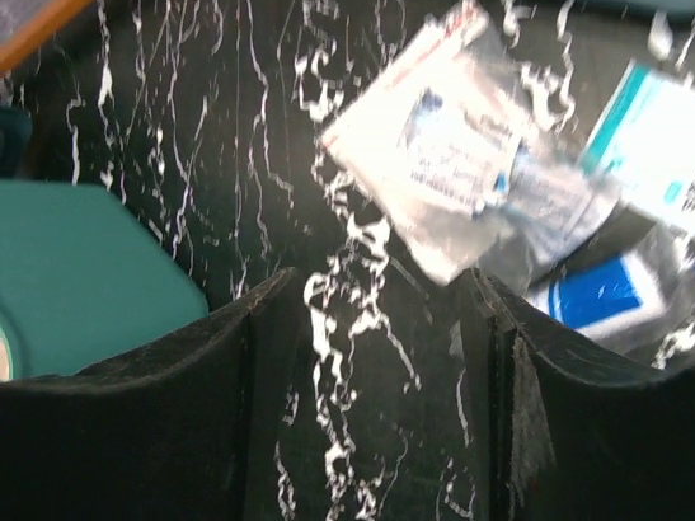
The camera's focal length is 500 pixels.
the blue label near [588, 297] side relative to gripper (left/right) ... right
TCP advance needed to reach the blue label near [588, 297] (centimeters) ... 3
